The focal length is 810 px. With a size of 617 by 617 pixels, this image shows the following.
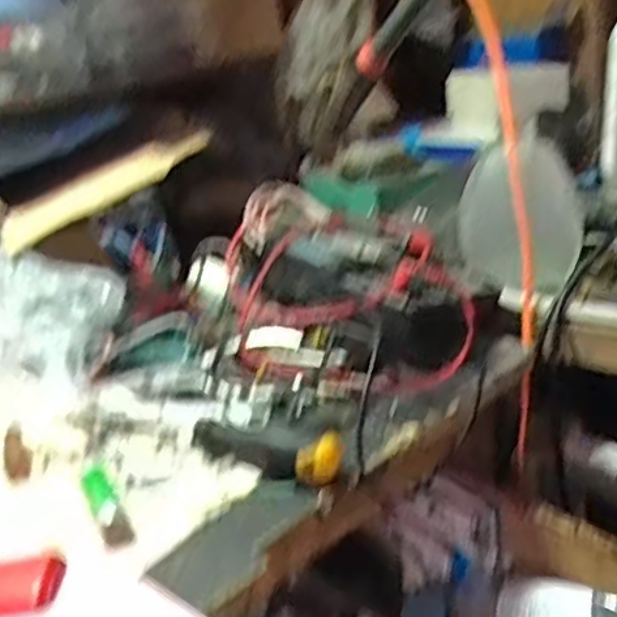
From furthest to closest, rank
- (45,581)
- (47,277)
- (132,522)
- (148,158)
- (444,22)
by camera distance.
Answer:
(444,22), (148,158), (47,277), (132,522), (45,581)

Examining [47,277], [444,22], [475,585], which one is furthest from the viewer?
[444,22]

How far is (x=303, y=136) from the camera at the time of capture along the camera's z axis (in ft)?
2.88

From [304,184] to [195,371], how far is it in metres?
0.30

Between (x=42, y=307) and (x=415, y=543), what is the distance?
0.33 m

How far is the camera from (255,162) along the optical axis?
0.84 meters

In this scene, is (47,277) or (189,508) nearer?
(189,508)

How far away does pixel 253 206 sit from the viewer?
2.502 ft

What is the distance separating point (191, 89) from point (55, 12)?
0.16 m

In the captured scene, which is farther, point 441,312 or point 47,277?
point 47,277

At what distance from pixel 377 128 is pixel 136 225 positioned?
1.375 ft

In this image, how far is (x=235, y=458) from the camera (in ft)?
1.62

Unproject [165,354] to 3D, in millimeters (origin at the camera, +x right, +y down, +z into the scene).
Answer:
(-104, 33, 593)

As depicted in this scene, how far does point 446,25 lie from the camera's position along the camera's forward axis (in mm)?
969

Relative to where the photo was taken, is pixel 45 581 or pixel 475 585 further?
pixel 475 585

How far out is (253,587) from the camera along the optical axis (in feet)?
1.33

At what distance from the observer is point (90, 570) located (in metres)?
0.42

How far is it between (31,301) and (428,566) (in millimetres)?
352

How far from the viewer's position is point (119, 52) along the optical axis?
2.296 feet

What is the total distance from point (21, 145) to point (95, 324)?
29.8 cm

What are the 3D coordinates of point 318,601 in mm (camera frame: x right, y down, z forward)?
(7, 204, 559)

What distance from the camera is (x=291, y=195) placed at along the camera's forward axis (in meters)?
0.78

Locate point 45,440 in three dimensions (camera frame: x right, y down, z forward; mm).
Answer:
(-177, 88, 549)
